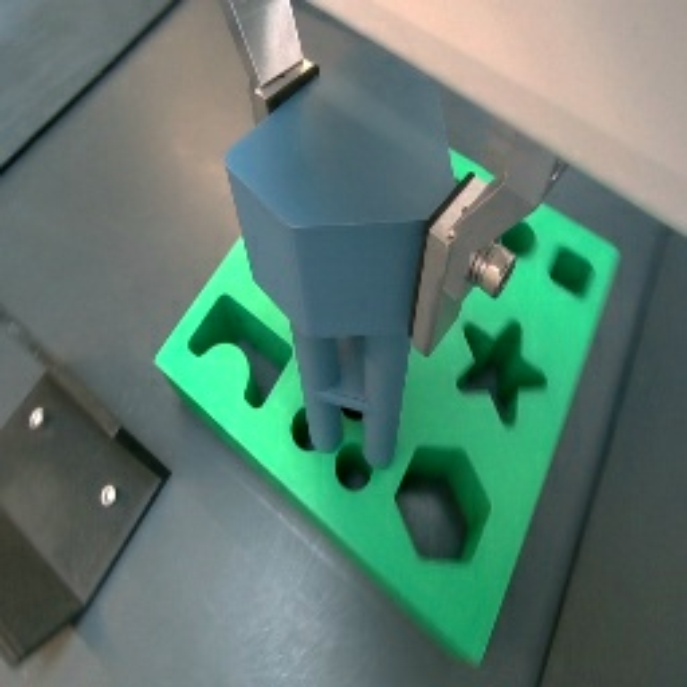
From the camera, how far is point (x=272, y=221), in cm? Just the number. 12.3
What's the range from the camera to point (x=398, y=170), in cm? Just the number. 12.3
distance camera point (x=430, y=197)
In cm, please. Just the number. 11.7
